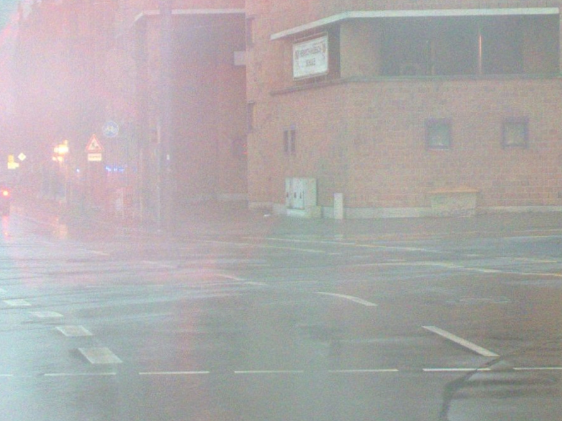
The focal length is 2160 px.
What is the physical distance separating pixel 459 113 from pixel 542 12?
13.5ft

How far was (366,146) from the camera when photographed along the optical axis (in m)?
68.8

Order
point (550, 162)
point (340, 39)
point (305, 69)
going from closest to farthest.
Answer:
point (550, 162)
point (340, 39)
point (305, 69)

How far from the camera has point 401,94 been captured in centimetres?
6856

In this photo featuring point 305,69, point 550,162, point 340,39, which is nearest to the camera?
point 550,162

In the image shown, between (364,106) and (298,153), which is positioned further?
(298,153)

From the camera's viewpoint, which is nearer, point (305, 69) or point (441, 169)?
point (441, 169)

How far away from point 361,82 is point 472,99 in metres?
3.65

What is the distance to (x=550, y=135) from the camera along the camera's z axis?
68225 millimetres

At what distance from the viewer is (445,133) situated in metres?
68.6

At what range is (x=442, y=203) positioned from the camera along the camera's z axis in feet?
225

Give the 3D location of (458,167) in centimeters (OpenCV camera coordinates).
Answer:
(566, -134, 6851)

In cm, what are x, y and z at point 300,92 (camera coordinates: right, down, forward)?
(72, -425, 7856)

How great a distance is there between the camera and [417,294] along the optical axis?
68797 mm

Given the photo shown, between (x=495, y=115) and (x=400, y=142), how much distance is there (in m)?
3.14

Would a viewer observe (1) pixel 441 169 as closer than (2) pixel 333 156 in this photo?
Yes

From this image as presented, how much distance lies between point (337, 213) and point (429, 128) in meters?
5.47

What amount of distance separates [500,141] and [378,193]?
13.8 feet

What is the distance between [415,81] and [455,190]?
3907 millimetres

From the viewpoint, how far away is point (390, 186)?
225 ft

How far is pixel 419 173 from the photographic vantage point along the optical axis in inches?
2700

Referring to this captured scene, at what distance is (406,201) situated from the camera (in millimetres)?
68670

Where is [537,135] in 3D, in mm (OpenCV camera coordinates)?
(8255, -2392, 69491)
